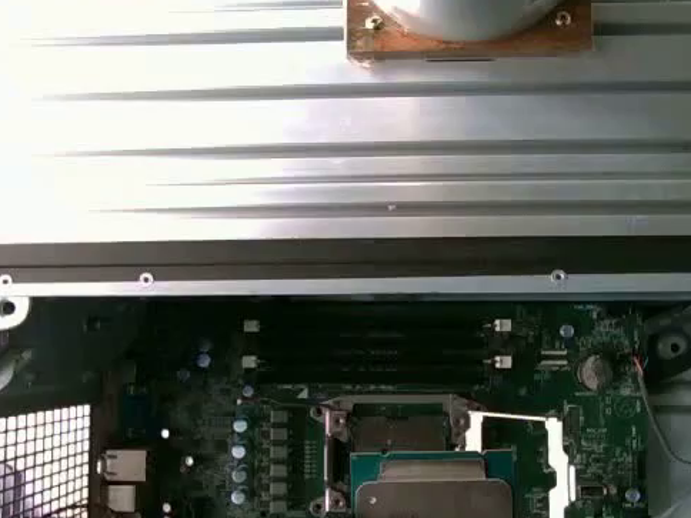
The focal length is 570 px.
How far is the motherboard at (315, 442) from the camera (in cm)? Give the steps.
Physical size ≈ 30.7 cm
Endpoints: (120, 439), (645, 448)
Size in pixels = √((645 - 120)² + (448 - 439)²) = 525 px
Depth = focal length × physical size / size in pixels = 570 × 30.7 / 525 = 33.3 cm
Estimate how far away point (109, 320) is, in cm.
27.1
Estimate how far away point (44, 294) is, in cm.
19.1
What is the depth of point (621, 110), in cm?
36.4
